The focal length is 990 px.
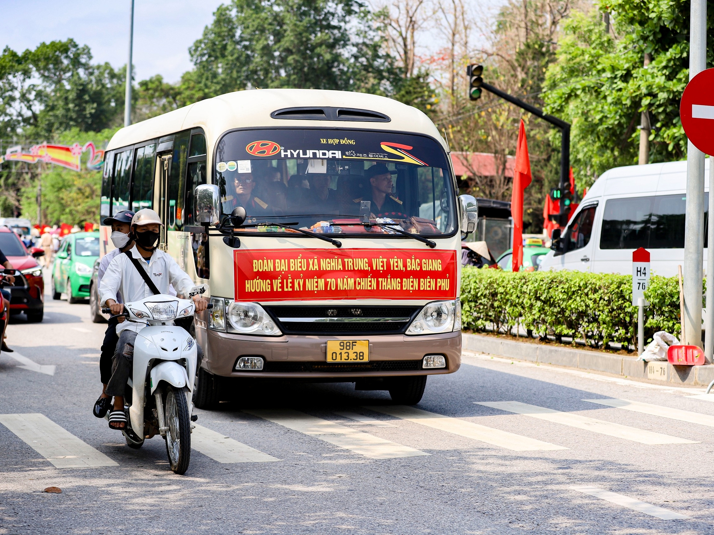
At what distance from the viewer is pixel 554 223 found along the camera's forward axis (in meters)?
25.3

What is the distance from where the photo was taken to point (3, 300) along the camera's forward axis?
11.6m

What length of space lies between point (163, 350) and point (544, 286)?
768 centimetres

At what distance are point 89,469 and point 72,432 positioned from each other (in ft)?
4.51

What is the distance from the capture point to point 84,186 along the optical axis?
69.1 meters

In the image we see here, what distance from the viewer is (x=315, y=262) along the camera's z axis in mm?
8261

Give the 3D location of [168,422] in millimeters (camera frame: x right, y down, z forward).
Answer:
(-1219, 1005, 6423)

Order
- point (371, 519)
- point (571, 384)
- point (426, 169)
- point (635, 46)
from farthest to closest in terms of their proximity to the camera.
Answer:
point (635, 46) → point (571, 384) → point (426, 169) → point (371, 519)

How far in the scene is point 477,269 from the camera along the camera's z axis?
15.1 metres

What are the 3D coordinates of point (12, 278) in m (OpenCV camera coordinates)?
(-4.00, 0.13, 11.56)

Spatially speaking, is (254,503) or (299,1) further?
(299,1)

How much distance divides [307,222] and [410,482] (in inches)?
117

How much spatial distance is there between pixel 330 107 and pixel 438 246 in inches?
64.4

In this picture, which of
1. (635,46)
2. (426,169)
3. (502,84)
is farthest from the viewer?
(502,84)

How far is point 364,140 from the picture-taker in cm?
890

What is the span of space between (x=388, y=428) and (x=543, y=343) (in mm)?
5765

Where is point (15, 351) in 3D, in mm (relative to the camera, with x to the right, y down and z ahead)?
(-4612, 1130, 13441)

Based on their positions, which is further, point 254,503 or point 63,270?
point 63,270

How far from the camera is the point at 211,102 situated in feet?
30.6

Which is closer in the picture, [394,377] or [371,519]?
[371,519]

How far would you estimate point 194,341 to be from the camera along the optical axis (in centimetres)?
656

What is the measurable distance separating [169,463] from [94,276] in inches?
463

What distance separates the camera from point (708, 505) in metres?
5.56
